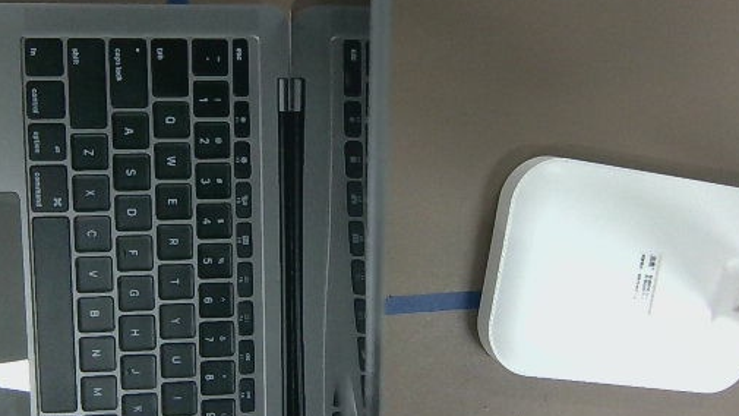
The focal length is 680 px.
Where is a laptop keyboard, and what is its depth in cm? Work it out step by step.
Location: (144, 183)
Opposite edges: (36, 286), (252, 279)
Apparent span = √((252 − 36)² + (286 − 279)²) = 216 px
Actual span ≈ 10.2 cm
Depth = focal length × actual span / apparent span = 680 × 10.2 / 216 = 32.1 cm
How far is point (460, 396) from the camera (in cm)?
37.2
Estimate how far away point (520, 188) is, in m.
0.356
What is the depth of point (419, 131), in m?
0.355
